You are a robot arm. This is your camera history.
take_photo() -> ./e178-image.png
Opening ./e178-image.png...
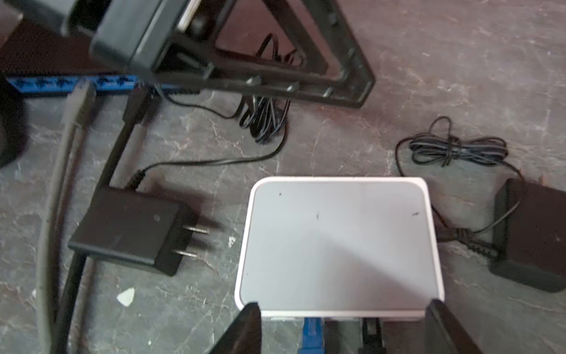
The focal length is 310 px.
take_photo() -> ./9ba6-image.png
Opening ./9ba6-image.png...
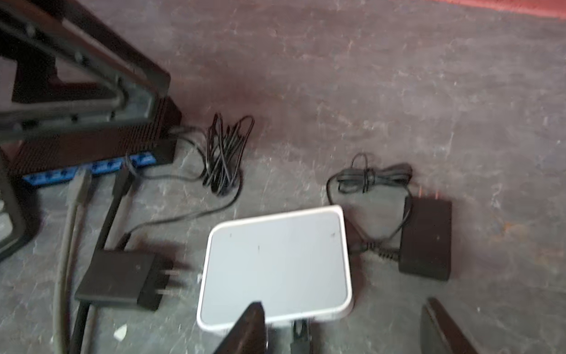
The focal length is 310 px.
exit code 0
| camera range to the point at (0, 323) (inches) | 11 |
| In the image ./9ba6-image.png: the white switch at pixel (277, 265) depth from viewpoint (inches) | 9 |
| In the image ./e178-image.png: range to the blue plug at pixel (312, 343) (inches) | 6 |
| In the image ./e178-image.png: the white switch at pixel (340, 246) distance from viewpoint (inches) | 6 |
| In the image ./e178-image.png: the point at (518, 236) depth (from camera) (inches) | 6 |
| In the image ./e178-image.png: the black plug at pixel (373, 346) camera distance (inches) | 6 |
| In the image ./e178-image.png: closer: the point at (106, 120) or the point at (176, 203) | point at (176, 203) |
